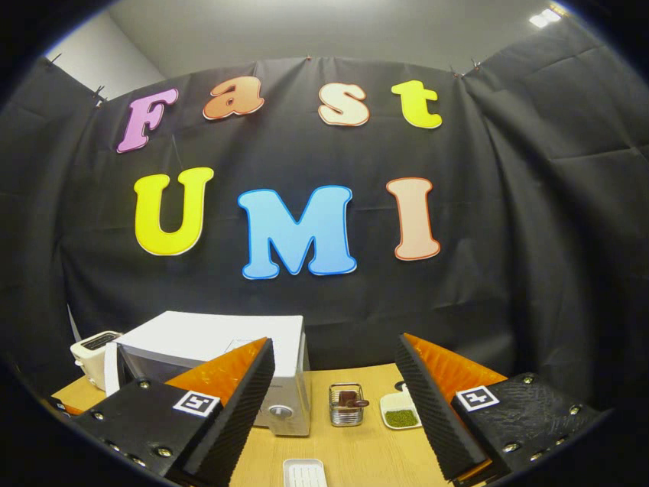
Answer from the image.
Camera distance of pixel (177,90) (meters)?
0.651 m

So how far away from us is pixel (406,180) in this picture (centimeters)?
75.5 cm

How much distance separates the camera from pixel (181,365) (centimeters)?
34.0 cm

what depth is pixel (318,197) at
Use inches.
28.9 in

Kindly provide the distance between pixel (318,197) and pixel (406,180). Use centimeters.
30.1 cm

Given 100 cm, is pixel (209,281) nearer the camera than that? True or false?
true

